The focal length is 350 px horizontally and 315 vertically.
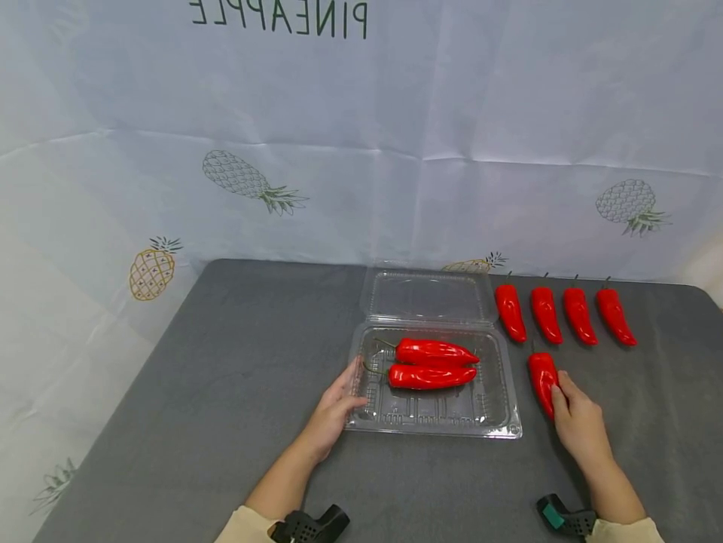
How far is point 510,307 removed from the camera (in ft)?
1.89

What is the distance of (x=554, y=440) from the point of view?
45.0 centimetres

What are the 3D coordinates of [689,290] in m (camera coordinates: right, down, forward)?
(0.669, 0.043, 0.633)

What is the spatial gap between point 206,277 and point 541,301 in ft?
2.02

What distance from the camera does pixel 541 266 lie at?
644 millimetres

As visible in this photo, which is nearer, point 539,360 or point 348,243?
point 539,360

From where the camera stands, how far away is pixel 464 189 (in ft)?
1.74

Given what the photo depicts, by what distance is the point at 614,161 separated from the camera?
467mm

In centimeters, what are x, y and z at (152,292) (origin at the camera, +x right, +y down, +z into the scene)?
(-38.6, 4.4, 70.1)

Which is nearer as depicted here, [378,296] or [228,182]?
[228,182]

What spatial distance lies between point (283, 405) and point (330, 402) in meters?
0.10

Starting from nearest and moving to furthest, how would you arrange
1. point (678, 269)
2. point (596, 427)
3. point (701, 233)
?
point (596, 427)
point (701, 233)
point (678, 269)

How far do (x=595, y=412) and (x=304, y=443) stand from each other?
362mm

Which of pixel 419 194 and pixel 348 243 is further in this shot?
pixel 348 243

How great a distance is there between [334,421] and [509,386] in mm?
235

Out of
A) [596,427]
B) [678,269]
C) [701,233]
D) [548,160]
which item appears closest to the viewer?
[596,427]

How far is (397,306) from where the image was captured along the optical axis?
0.62 metres

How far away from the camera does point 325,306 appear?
2.087ft

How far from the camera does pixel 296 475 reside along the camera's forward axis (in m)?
0.40

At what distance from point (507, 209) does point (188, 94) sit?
1.596ft

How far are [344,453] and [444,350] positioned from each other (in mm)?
200

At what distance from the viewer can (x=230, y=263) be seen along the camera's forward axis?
0.72 m

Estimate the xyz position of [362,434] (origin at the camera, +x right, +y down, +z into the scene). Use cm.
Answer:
(0.2, 24.3, 46.9)
